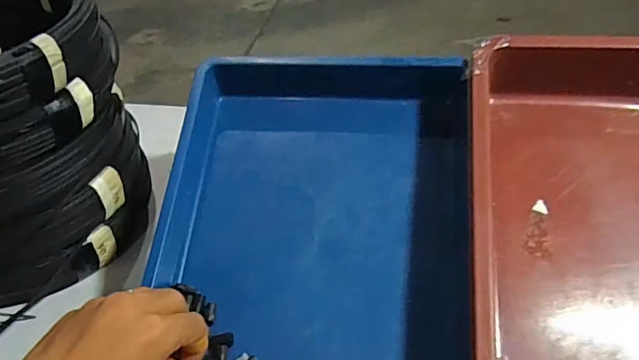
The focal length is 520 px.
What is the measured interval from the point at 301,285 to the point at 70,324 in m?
0.178

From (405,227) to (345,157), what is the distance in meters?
0.080

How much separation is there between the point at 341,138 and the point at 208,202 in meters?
0.128

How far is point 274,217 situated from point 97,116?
0.173 metres

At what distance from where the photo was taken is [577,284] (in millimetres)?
399

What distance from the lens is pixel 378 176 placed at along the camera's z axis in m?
0.446

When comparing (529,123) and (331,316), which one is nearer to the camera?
(331,316)

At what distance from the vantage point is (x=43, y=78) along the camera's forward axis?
0.361 meters

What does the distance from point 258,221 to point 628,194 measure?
0.282m

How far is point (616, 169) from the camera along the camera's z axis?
0.448 meters

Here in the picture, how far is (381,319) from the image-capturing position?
1.269 feet

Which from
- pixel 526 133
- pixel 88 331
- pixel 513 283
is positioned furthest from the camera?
pixel 526 133

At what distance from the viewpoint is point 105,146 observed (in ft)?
1.431

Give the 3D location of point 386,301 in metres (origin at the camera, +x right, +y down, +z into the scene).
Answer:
(0.048, 0.090, 0.393)

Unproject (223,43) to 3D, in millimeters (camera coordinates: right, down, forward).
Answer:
(-510, -710, 2770)

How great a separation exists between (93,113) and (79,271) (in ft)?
0.462

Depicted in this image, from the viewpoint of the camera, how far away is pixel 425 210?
1.416 ft

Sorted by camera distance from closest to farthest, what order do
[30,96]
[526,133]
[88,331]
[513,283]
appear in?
1. [88,331]
2. [30,96]
3. [513,283]
4. [526,133]

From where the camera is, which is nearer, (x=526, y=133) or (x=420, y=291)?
(x=420, y=291)

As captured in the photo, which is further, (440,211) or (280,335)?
(440,211)

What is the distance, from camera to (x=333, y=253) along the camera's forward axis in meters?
0.414

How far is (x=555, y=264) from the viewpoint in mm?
405

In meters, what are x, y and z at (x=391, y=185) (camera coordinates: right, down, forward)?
(0.056, 0.005, 0.441)
